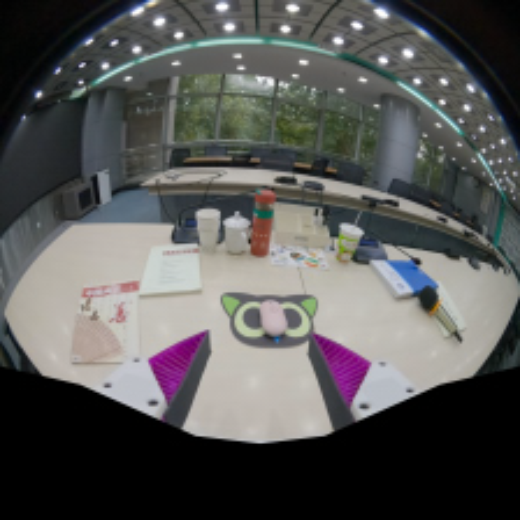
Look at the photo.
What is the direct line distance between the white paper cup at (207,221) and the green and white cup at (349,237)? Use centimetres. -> 47.0
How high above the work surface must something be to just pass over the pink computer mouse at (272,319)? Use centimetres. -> 3.4
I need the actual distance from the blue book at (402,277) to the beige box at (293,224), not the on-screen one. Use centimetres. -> 48.7
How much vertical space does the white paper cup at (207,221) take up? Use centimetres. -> 13.9
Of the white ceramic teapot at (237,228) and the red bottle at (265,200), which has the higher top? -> red bottle
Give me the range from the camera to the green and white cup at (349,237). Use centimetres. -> 64.3
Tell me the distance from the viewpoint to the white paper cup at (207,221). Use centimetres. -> 61.5
